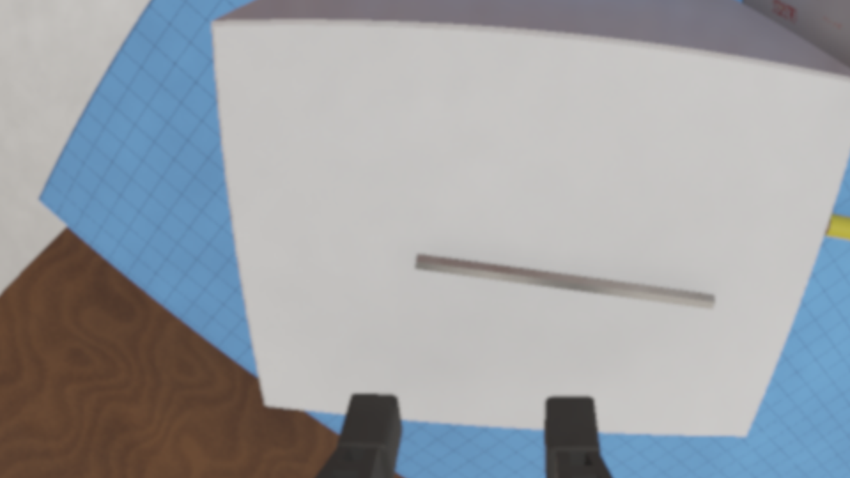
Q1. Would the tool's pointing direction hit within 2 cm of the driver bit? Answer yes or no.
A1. No

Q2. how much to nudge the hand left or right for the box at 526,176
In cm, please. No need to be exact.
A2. 1 cm to the right

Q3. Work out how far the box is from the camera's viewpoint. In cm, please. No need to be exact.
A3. 12 cm

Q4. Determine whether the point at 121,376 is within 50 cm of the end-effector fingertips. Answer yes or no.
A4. Yes

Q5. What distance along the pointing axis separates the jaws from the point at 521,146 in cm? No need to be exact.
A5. 1 cm

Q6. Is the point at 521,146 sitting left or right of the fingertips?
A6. Right

